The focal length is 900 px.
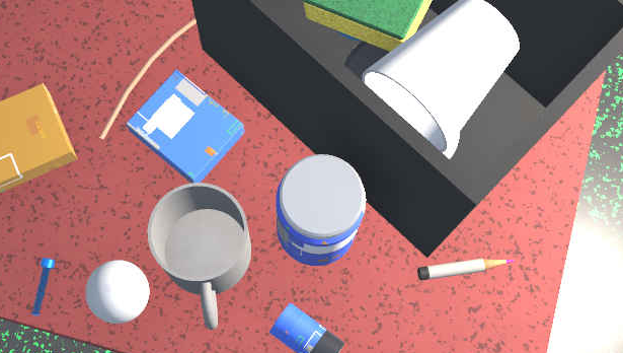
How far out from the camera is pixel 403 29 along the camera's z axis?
2.440 feet

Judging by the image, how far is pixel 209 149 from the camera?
33.02 inches

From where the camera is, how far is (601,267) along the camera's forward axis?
1.60m

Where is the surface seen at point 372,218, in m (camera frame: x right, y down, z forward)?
(0.057, 0.040, 0.854)

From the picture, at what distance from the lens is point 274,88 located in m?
0.80

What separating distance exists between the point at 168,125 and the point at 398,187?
0.24 m

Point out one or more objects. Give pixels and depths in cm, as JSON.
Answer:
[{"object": "cup", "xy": [446, 69], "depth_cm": 70.1}, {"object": "battery", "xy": [307, 338], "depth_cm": 79.1}, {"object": "box", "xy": [185, 127], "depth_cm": 84.4}]

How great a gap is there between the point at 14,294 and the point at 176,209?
17.5 centimetres

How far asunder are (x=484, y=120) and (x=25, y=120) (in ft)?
1.44

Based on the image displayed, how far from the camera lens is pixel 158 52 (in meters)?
0.89

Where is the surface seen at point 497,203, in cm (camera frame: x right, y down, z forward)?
(17.6, 2.6, 86.2)

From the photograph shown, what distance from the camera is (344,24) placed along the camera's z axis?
2.523 ft

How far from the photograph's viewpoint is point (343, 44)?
89.6 centimetres

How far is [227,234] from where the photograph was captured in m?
0.84

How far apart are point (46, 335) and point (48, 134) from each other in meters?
0.80
